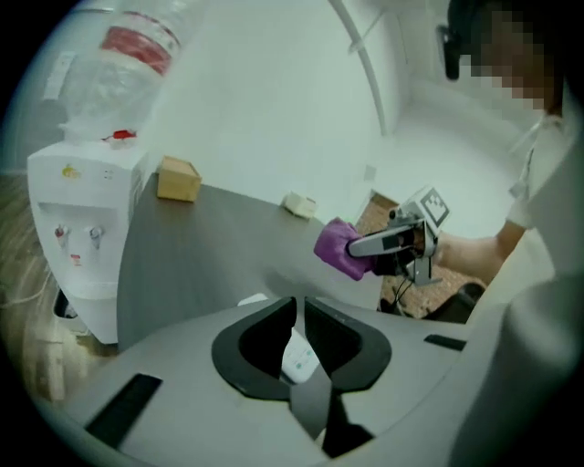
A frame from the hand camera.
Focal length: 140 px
1. At what distance from the camera does the spot at pixel (185, 316) appear?
1. 12.9 centimetres 2. 4.2 centimetres 3. 7.3 centimetres 4. 2.4 centimetres
1.
2. How far is the small cardboard box @ (178, 179) to the spot at pixel (203, 160)?
1. 14.8 centimetres 2. 27.2 centimetres
2.
3. what depth is the spot at pixel (226, 136) at
1. 105.7 centimetres 2. 50.3 centimetres
2.
4. If I'm looking through this camera, how far away is the spot at pixel (203, 160)?
1. 228.7 centimetres 2. 49.8 centimetres 3. 106.7 centimetres
2.
5. Estimate the camera's range to the small cardboard box @ (178, 179).
1. 65.2 centimetres 2. 30.0 centimetres
2.
6. How far from the camera would you say the spot at pixel (182, 195) is?
1. 4.1 centimetres 2. 16.6 centimetres 3. 33.3 centimetres 4. 8.3 centimetres
3.
7. What is the distance between the camera and the spot at pixel (304, 140)?
1. 77.5 centimetres 2. 125.7 centimetres
1.
